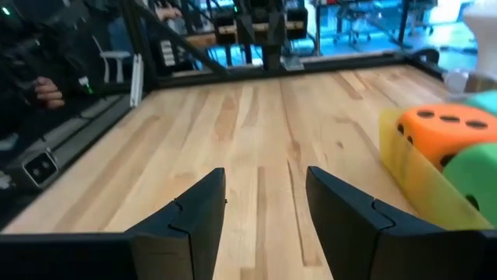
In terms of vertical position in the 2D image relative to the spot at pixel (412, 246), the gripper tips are further up.
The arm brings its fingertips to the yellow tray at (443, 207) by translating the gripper 15.6 cm right, 7.3 cm down and 8.4 cm forward.
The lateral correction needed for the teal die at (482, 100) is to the right.
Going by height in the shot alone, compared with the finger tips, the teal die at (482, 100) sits higher.
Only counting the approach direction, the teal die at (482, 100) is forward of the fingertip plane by 17.3 cm.
